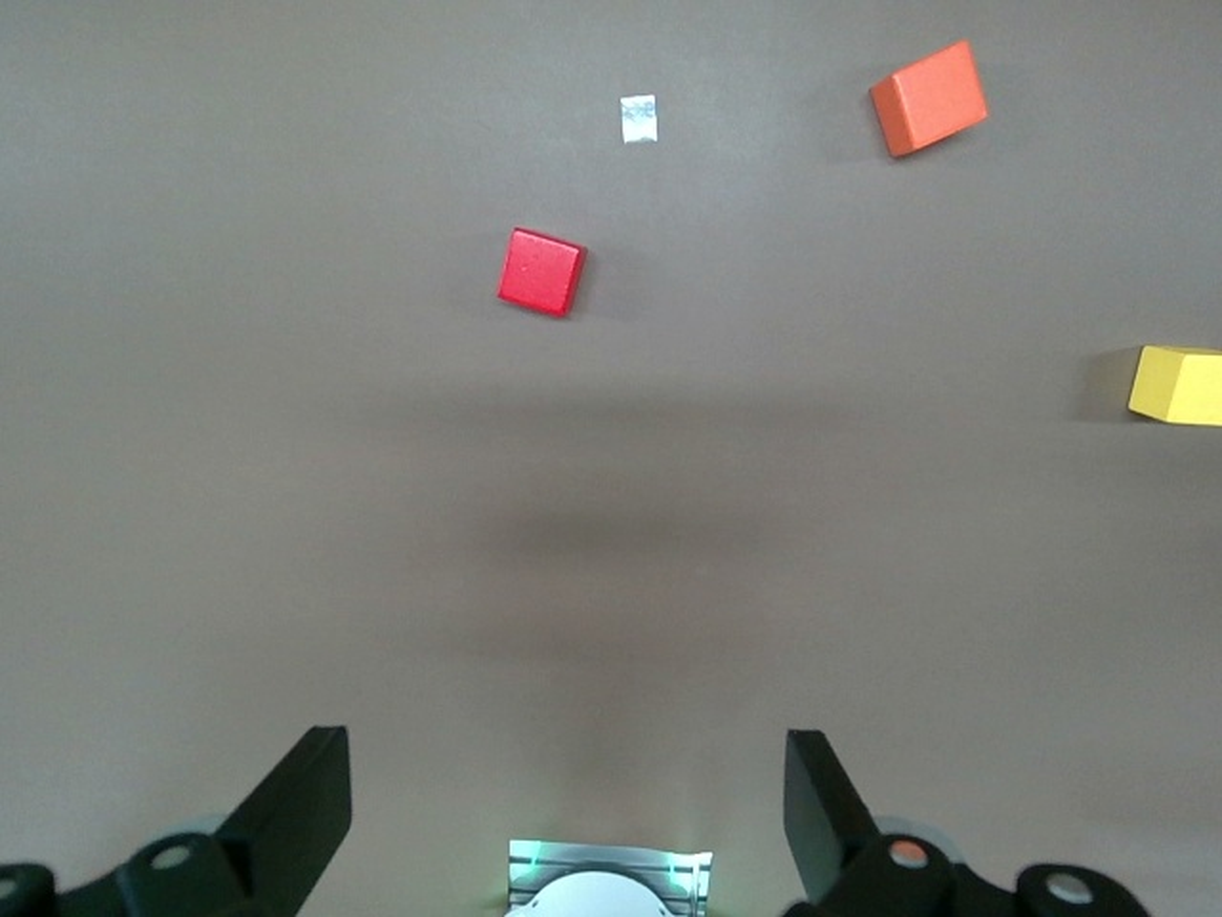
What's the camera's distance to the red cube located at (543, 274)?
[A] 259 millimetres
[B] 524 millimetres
[B]
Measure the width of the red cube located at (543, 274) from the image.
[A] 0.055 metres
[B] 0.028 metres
[A]
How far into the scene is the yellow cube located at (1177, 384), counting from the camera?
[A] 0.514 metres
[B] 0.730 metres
[A]
